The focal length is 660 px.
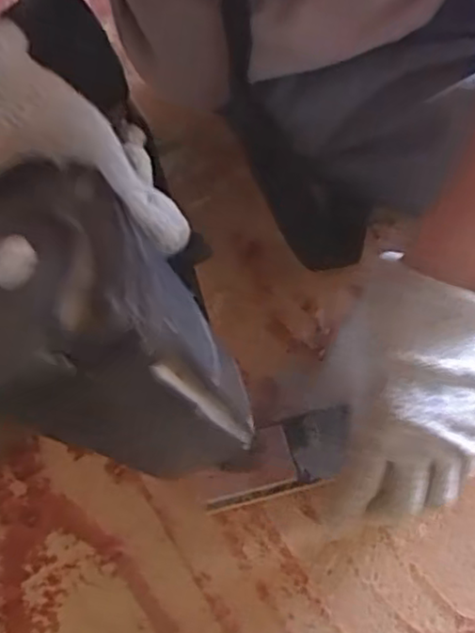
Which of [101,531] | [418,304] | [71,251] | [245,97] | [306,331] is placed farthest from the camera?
[306,331]

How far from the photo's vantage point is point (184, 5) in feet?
1.306

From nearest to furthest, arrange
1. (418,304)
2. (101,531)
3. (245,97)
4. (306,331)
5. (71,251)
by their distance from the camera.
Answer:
(71,251)
(418,304)
(245,97)
(101,531)
(306,331)

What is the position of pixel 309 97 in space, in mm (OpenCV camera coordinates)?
(46, -134, 419)

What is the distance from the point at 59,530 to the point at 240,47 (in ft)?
1.067

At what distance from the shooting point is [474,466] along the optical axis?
38.4 cm

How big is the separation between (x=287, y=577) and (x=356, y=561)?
4.7cm

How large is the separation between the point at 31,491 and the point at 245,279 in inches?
8.50

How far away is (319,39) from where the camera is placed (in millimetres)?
380

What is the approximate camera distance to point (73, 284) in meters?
0.213

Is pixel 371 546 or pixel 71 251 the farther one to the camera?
pixel 371 546

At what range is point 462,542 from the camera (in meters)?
0.425

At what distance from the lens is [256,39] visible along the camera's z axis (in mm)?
384

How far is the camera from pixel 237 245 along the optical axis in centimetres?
51.7

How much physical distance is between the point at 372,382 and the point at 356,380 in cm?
1.8

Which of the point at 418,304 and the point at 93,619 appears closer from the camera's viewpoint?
the point at 418,304

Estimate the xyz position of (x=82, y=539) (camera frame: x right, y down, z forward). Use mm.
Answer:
(-104, 151, 441)

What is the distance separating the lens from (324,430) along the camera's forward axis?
0.443 meters

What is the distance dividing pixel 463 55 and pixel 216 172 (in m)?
0.202

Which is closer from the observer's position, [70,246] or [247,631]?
[70,246]

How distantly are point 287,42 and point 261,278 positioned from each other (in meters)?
0.178

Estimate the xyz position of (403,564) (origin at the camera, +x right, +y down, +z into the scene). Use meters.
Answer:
(0.110, 0.164, 0.419)

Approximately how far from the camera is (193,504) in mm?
448
